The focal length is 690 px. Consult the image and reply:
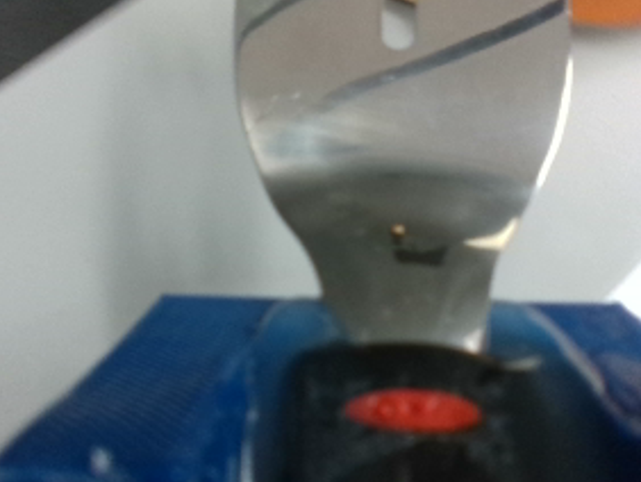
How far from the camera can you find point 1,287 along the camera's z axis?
0.19 metres

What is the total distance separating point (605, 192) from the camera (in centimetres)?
20.4

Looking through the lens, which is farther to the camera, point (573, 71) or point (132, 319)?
point (573, 71)

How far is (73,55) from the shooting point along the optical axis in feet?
0.71

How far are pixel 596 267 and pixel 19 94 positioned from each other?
0.18 m

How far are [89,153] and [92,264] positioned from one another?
3.5 centimetres

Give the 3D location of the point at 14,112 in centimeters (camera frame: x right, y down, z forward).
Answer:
(-9.2, -3.9, 21.1)

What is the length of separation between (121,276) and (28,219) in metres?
0.03

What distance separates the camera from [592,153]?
208mm

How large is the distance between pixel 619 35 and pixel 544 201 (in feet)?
0.21

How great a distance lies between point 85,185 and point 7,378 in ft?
0.19

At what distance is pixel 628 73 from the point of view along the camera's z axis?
21.7 centimetres

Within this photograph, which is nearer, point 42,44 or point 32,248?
point 32,248

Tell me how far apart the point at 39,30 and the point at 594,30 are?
0.34 metres

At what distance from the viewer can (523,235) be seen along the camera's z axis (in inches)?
7.82

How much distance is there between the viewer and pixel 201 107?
0.691 feet

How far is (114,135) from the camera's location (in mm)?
208

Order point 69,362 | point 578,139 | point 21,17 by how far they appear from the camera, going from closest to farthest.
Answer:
point 69,362
point 578,139
point 21,17

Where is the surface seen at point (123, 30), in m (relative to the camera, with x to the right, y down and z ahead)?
(-0.062, -0.066, 0.221)

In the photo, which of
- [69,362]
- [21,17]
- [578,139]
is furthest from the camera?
[21,17]

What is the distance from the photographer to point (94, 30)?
0.22 metres

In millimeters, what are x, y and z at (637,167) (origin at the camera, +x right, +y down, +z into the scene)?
(94, -22, 207)

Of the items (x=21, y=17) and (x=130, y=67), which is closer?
(x=130, y=67)
